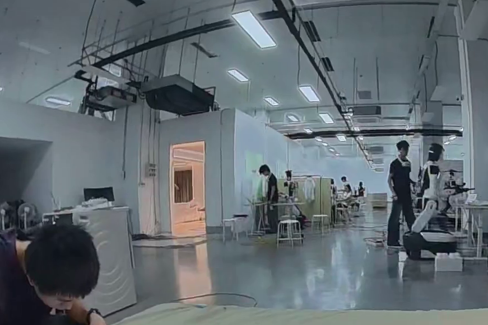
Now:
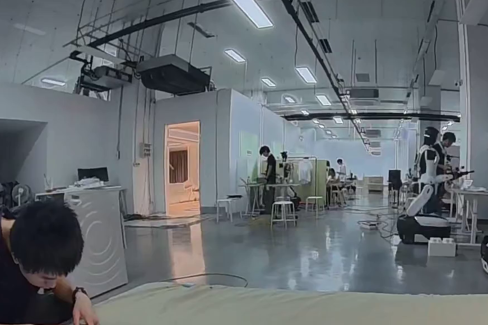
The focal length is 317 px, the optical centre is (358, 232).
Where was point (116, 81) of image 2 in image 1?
[121, 101]
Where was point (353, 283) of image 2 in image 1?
[360, 300]
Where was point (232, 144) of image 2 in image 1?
[236, 163]
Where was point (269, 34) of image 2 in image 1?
[272, 54]
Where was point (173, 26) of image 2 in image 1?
[177, 47]
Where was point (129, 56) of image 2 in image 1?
[134, 76]
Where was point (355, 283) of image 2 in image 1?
[361, 300]
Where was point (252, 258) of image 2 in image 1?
[258, 277]
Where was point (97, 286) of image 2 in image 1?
[108, 305]
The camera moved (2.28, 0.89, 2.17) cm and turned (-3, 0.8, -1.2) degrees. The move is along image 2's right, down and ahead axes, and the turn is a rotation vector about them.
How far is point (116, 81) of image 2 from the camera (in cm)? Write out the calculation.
Same point in image 1: (121, 101)
Lens distortion: too large to triangulate
Estimated depth ≈ 515.0 cm
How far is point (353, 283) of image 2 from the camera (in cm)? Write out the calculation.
Same point in image 1: (360, 300)
Lens distortion: small
Without the rotation = (360, 300) rotated by (3, -0.8, 1.2) degrees = (354, 283)
Disparity in x = 354 - 353 = 1 px, too small to triangulate
Estimated depth ≈ 268.6 cm
